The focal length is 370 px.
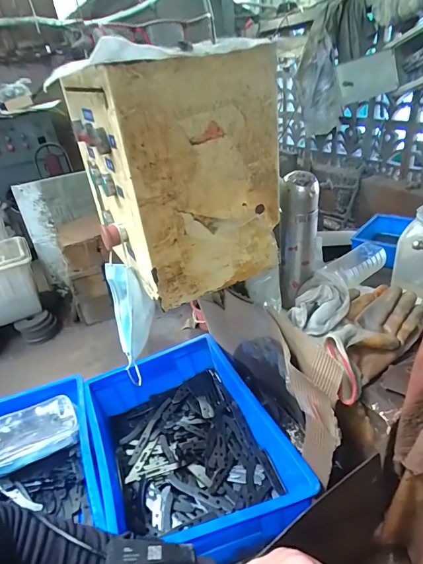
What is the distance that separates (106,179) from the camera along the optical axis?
48.7 centimetres

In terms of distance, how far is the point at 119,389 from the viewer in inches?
32.33

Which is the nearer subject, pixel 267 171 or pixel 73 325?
pixel 267 171

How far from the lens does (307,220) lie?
60.0 centimetres

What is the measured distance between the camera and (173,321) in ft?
7.19

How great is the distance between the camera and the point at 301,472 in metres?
0.56

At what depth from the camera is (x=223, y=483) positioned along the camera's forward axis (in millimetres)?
634

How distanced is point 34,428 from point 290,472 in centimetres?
50.7

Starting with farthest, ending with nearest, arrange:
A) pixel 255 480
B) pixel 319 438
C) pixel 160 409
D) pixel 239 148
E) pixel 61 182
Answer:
pixel 61 182 > pixel 160 409 > pixel 255 480 > pixel 319 438 > pixel 239 148

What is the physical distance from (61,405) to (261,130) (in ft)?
2.19

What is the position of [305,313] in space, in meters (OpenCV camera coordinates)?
(0.144, 0.048, 0.563)

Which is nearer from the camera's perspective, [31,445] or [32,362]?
[31,445]

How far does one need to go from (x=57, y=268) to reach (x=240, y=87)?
84.61 inches

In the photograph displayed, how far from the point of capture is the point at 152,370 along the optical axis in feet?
2.71

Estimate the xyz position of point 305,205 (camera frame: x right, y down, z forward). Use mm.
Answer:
(150, -123, 589)

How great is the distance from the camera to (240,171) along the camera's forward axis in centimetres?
46.3

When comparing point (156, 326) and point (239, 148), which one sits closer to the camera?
point (239, 148)

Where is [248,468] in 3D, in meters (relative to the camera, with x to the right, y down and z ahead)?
(0.065, 0.333, 0.654)

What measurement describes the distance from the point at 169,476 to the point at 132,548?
38.3 cm

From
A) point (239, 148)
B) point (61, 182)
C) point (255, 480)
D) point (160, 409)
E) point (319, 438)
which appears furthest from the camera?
point (61, 182)

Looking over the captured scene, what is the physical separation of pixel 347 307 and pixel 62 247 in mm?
1728

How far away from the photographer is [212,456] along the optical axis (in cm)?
68.0

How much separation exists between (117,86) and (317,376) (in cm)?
42.8
